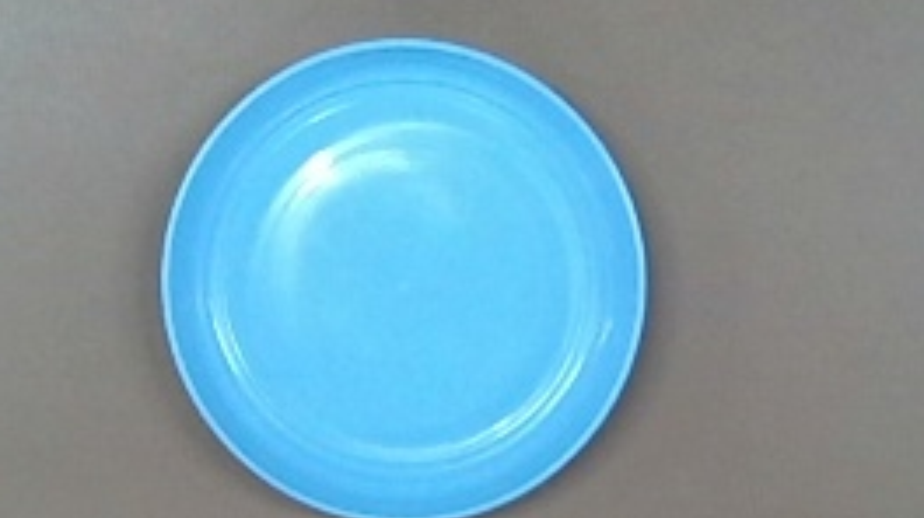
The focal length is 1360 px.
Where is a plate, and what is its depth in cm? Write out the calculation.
Location: (404, 239)
Edges: (162, 281), (645, 281)
Size in pixels = 645 - 162 = 483 px
Actual size ~ 20.0 cm
Depth = focal length * actual size / size in pixels = 1360 * 20.0 / 483 = 56.3 cm
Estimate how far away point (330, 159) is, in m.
0.563
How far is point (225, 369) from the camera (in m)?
0.573
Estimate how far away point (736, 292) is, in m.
0.580
